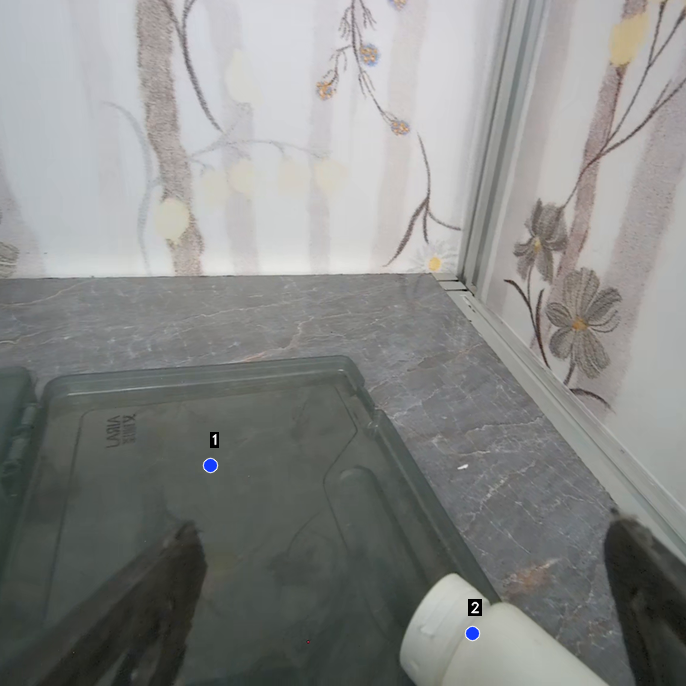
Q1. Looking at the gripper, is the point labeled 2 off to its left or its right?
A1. Right

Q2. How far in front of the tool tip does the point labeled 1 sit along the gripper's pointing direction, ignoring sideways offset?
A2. 123 mm

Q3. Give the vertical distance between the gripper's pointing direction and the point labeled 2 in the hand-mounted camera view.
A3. 80 mm down

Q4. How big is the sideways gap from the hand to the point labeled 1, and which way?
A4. 116 mm to the left

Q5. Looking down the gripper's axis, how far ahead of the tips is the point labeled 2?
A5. 24 mm

